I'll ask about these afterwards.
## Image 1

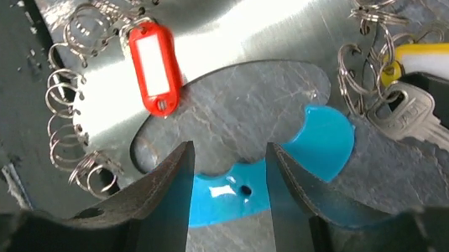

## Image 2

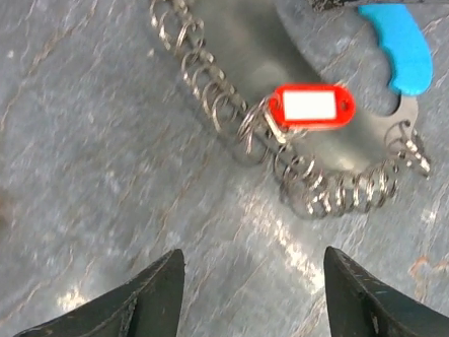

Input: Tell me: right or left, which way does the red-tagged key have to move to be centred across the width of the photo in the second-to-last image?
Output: right
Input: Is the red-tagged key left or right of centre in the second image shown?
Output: right
